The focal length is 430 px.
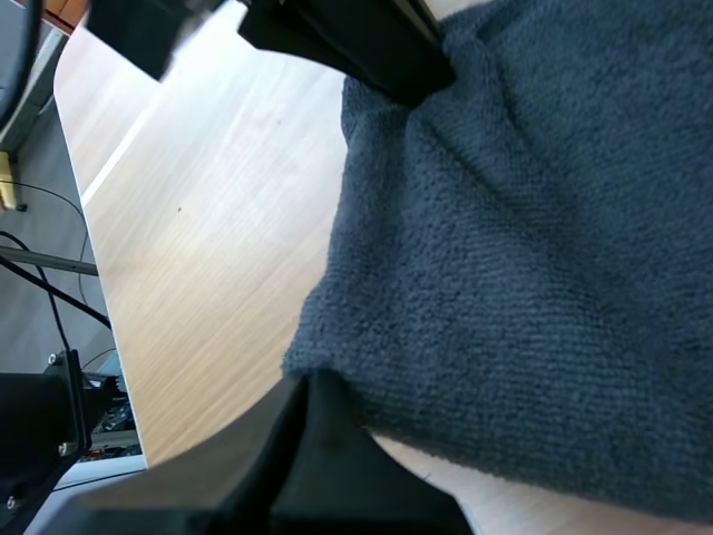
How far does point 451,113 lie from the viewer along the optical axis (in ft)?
0.52

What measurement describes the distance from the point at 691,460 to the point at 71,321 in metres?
2.04

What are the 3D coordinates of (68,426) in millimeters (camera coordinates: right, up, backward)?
(-216, -114, -315)

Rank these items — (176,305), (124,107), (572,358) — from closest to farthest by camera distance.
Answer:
1. (572,358)
2. (176,305)
3. (124,107)

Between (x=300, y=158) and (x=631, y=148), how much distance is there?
5.86 inches

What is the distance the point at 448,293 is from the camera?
118mm

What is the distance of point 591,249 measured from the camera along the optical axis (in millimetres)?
124

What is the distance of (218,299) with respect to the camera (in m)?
0.23

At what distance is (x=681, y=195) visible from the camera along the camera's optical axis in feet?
0.38

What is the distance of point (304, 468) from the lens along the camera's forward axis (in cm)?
6.3

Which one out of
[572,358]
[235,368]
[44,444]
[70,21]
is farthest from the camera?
[70,21]

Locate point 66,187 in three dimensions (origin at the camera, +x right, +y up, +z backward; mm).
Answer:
(-1399, 398, -2025)

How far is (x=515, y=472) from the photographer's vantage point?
103 mm

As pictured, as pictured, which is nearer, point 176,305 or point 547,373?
point 547,373

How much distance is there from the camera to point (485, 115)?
15.0cm

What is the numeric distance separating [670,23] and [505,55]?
0.05 meters

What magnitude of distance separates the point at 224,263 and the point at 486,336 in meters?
0.17

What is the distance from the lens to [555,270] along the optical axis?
11.0cm

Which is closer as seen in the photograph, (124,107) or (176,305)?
(176,305)

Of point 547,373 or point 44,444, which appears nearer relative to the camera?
point 547,373

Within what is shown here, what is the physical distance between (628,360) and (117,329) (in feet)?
0.96

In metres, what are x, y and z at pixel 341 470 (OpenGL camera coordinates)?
(-0.003, -0.029, -0.062)

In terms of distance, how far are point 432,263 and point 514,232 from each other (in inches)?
0.95
